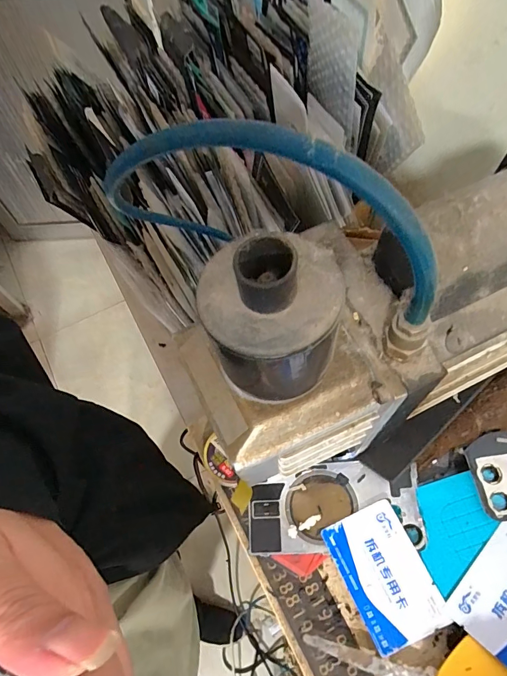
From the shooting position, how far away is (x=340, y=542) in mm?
263

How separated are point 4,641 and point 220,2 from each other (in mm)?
697

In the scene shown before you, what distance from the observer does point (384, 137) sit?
1.604ft

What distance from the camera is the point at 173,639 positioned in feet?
1.11

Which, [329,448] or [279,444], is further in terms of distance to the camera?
[329,448]

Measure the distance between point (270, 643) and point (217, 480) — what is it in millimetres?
1097

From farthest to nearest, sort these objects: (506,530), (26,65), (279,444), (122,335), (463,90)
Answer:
(122,335) > (26,65) > (463,90) > (506,530) > (279,444)

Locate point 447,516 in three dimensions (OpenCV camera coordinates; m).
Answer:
(0.139, 0.129, 0.264)

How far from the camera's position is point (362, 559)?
255 millimetres

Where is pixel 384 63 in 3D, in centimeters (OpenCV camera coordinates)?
(14.2, -29.0, 46.6)

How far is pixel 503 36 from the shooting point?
35.7 centimetres

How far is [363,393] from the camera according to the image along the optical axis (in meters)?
0.19

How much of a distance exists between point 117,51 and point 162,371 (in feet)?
1.52

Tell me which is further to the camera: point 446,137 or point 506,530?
point 446,137

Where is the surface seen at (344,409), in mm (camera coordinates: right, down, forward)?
(45, 37, 190)

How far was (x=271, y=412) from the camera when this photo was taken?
18.2 centimetres

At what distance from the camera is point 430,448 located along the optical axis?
0.923 feet

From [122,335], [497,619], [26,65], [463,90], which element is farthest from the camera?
[122,335]

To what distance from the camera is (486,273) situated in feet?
0.59

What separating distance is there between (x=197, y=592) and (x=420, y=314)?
4.160 ft

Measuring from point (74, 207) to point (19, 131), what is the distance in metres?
0.90

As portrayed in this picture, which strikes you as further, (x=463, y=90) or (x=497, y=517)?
(x=463, y=90)

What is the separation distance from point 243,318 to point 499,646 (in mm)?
260
